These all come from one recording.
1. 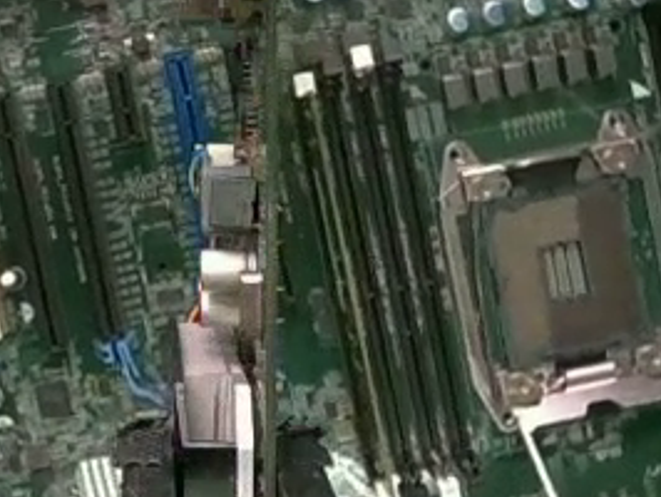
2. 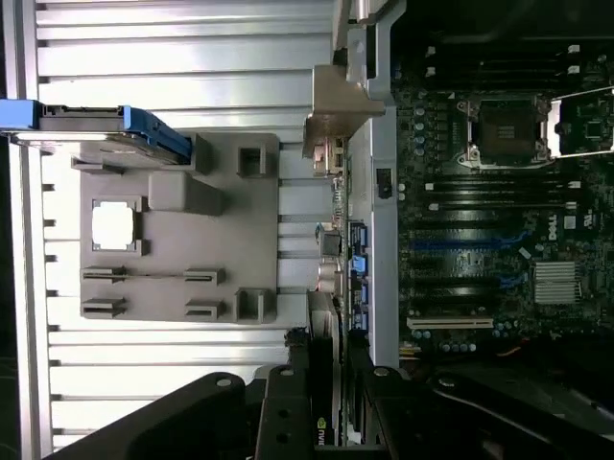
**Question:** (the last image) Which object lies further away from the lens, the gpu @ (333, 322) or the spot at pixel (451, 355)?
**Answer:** the spot at pixel (451, 355)

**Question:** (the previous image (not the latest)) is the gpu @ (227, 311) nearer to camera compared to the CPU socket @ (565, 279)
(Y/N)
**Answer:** Y

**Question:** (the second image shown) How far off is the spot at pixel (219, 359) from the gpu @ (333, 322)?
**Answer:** 0.312 m

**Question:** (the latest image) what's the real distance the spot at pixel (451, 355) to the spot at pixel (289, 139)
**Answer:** 0.282 m

